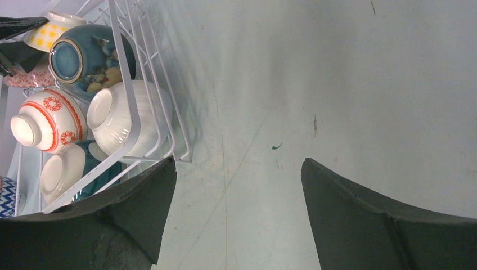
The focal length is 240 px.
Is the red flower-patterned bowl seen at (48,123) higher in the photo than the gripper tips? Yes
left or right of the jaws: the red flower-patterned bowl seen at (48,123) Left
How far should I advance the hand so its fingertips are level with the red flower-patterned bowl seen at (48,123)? Approximately 0.159 metres
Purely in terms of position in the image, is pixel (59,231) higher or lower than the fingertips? Lower
